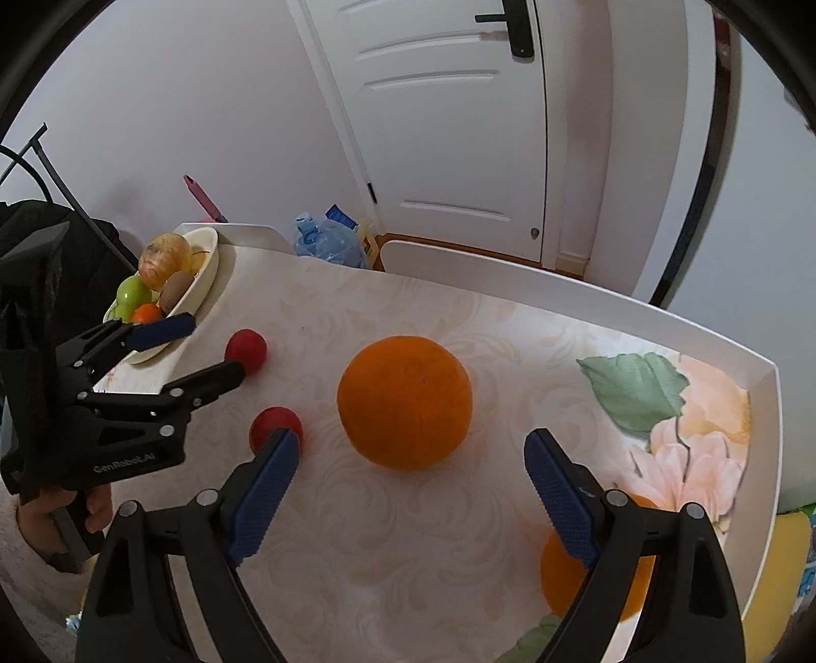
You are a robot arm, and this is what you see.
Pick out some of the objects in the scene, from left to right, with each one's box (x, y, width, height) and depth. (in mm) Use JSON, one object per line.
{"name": "white oval bowl", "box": [103, 227, 116, 137], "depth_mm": 313}
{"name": "small red fruit", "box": [249, 406, 54, 48], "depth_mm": 153}
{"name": "blue plastic bag", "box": [294, 214, 76, 55], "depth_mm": 899}
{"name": "orange fruit", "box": [337, 336, 136, 134], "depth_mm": 120}
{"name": "orange fruit", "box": [541, 495, 115, 127], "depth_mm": 79}

